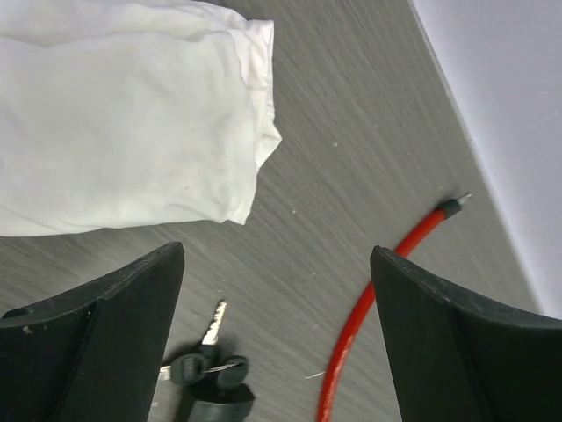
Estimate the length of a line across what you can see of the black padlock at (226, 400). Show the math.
True size ~ 5.6 cm
Opposite edges: (183, 400), (253, 400)
Apparent size = 253 - 183 = 70 px
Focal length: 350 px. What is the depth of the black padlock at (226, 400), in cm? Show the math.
Distance = focal length * true size / apparent size = 350 * 5.6 / 70 = 28.0 cm
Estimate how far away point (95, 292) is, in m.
0.09
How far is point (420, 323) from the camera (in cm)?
9.7
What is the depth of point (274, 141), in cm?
26.2
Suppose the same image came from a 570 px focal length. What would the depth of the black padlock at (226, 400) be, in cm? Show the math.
Distance = focal length * true size / apparent size = 570 * 5.6 / 70 = 45.6 cm
